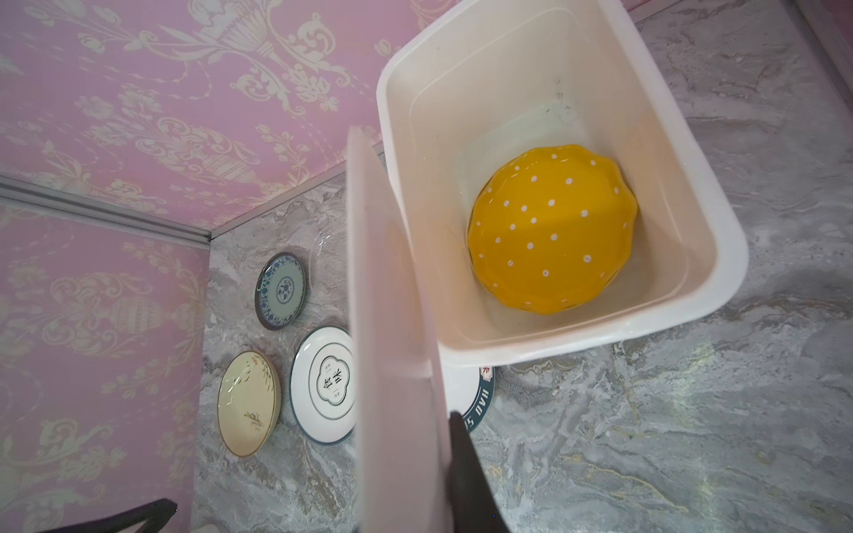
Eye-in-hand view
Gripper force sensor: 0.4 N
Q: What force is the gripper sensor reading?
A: The gripper force sensor reads 0.4 N.
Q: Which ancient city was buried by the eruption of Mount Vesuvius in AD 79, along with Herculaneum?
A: Pompeii was buried by that eruption.
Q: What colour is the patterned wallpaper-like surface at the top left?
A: It is pink with a pale, cream-coloured pattern.
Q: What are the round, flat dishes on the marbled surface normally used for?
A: They are normally used for serving or eating food.
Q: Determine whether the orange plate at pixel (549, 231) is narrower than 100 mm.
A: No.
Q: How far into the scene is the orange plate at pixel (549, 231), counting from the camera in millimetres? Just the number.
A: 368
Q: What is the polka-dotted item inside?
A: It is inside a large, pale plastic container.
